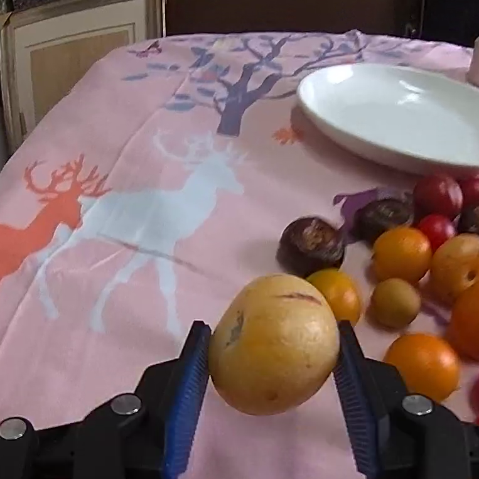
Query: whats closer to the camera the bare white plate located at x=414, y=118 or the pale yellow melon-like fruit located at x=274, y=343
Result: the pale yellow melon-like fruit
Query: Determine the physical width of the pale yellow melon-like fruit located at x=274, y=343. Measure in meters.
Result: approx. 0.036m
